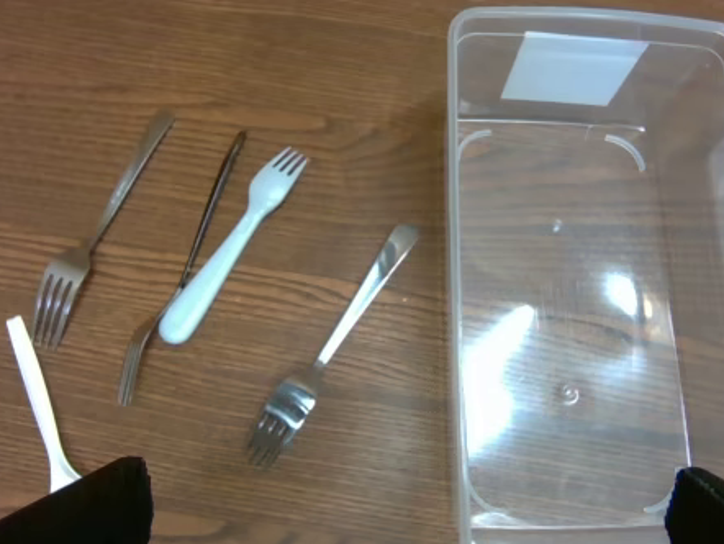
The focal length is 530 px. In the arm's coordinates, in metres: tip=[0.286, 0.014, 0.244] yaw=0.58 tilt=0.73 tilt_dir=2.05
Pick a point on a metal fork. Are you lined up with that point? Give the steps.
Metal fork: at (292, 400)
Going straight down, the gripper lands at: (374, 455)
Offset right in the image ≈ -0.054 m
Offset up in the image ≈ 0.033 m
Image right, in the arm's axes = (cos(yaw), sin(yaw)) = (cos(0.58), sin(0.58)) = (0.836, 0.548)
Image up, in the arm's axes = (-sin(yaw), cos(yaw)) = (-0.548, 0.836)
Move = offset right × image right + offset up × image up = -0.054 × (0.836, 0.548) + 0.033 × (-0.548, 0.836) = (-0.063, -0.002) m
Target = tip + move = (0.286, 0.014) + (-0.063, -0.002) = (0.223, 0.012) m
Distance to move = √((-0.063)² + (-0.002)²) = 0.063 m
Lined up (within 0.02 m)? 0.063 ≥ 0.02, so no
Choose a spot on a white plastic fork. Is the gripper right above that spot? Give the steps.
White plastic fork: at (277, 174)
Going straight down, the gripper lands at: (374, 455)
Offset right in the image ≈ -0.074 m
Offset up in the image ≈ 0.188 m
Image right, in the arm's axes = (cos(yaw), sin(yaw)) = (cos(0.58), sin(0.58)) = (0.836, 0.548)
Image up, in the arm's axes = (-sin(yaw), cos(yaw)) = (-0.548, 0.836)
Move = offset right × image right + offset up × image up = -0.074 × (0.836, 0.548) + 0.188 × (-0.548, 0.836) = (-0.165, 0.117) m
Target = tip + move = (0.286, 0.014) + (-0.165, 0.117) = (0.121, 0.131) m
Distance to move = √((-0.165)² + 0.117²) = 0.202 m
Lined up (within 0.02 m)? 0.202 ≥ 0.02, so no
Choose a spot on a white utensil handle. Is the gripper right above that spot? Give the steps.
White utensil handle: at (184, 317)
Going straight down, the gripper lands at: (374, 455)
Offset right in the image ≈ -0.125 m
Offset up in the image ≈ 0.084 m
Image right, in the arm's axes = (cos(yaw), sin(yaw)) = (cos(0.58), sin(0.58)) = (0.836, 0.548)
Image up, in the arm's axes = (-sin(yaw), cos(yaw)) = (-0.548, 0.836)
Move = offset right × image right + offset up × image up = -0.125 × (0.836, 0.548) + 0.084 × (-0.548, 0.836) = (-0.151, 0.002) m
Target = tip + move = (0.286, 0.014) + (-0.151, 0.002) = (0.135, 0.016) m
Distance to move = √((-0.151)² + 0.002²) = 0.151 m
Lined up (within 0.02 m)? 0.151 ≥ 0.02, so no
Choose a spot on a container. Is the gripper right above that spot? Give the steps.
Container: at (631, 376)
Going straight down, the gripper lands at: (374, 455)
Offset right in the image ≈ 0.175 m
Offset up in the image ≈ 0.053 m
Image right, in the arm's axes = (cos(yaw), sin(yaw)) = (cos(0.58), sin(0.58)) = (0.836, 0.548)
Image up, in the arm's axes = (-sin(yaw), cos(yaw)) = (-0.548, 0.836)
Move = offset right × image right + offset up × image up = 0.175 × (0.836, 0.548) + 0.053 × (-0.548, 0.836) = (0.117, 0.140) m
Target = tip + move = (0.286, 0.014) + (0.117, 0.140) = (0.403, 0.154) m
Distance to move = √(0.117² + 0.140²) = 0.182 m
Lined up (within 0.02 m)? 0.182 ≥ 0.02, so no
